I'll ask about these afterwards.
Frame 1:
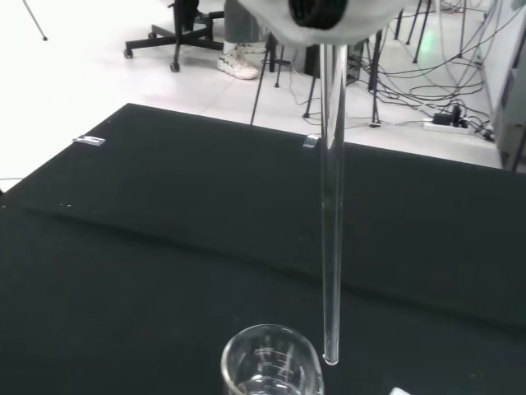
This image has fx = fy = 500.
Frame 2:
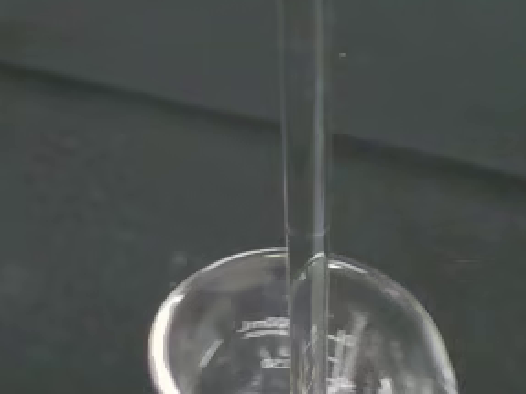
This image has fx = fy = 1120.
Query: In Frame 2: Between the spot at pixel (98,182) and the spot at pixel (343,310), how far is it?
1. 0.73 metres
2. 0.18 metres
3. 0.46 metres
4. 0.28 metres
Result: 2.
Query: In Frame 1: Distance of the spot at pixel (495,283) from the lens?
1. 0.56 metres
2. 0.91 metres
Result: 1.
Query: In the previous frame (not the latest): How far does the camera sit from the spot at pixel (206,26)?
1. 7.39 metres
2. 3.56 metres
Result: 2.
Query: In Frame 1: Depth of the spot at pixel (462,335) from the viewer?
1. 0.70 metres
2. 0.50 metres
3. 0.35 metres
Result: 2.
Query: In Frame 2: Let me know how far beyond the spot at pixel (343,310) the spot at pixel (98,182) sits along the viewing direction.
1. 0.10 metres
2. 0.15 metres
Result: 2.
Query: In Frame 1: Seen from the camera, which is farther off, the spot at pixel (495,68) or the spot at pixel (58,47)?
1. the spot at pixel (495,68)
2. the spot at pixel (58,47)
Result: 2.
